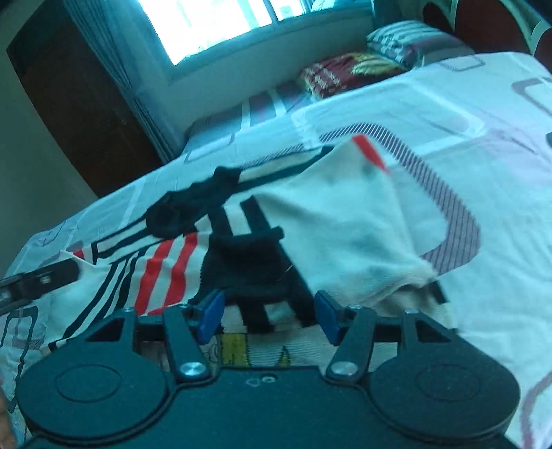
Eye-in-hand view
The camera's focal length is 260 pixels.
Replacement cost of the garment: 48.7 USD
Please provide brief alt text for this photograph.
Striped garment on a patterned bed, gripper in foreground
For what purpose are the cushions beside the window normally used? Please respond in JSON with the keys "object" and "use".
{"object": "cushion", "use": "supporting or resting the body comfortably"}
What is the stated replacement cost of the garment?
48.7 USD
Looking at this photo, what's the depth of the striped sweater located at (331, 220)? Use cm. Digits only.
20.8
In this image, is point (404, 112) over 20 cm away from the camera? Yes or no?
Yes.
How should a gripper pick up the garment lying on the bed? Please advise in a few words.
Pinch a fabric fold and lift gently.
